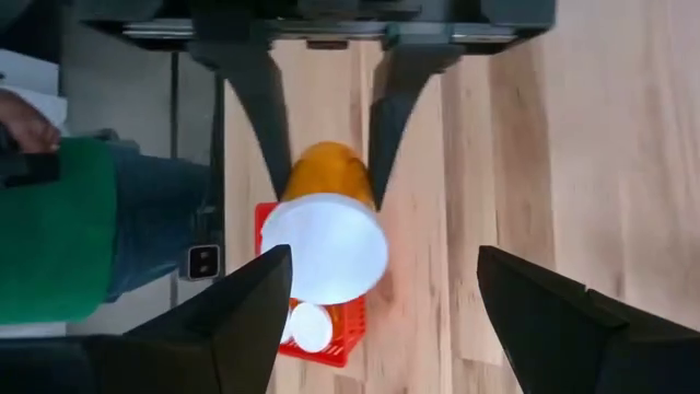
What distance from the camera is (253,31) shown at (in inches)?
5.33

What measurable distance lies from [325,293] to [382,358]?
0.27 meters

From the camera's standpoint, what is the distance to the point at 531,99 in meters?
0.30

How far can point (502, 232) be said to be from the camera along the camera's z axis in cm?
30.4

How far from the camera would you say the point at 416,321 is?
342 mm

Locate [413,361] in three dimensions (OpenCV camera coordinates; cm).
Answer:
(5.8, 15.7, 34.1)

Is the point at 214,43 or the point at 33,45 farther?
the point at 33,45

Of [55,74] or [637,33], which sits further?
[55,74]

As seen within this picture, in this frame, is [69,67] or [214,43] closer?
[214,43]

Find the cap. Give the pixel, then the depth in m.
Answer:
[326, 248], 0.121 m

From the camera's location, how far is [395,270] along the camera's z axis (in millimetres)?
356

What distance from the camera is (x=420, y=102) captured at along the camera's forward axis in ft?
1.15

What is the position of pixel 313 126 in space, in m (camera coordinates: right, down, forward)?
(-0.048, -0.085, 0.419)

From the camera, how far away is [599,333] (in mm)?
60

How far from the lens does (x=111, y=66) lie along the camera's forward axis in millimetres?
2301

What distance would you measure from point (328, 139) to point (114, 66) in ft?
8.36

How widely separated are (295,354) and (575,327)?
1.073ft

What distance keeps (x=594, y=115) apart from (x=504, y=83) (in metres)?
0.07
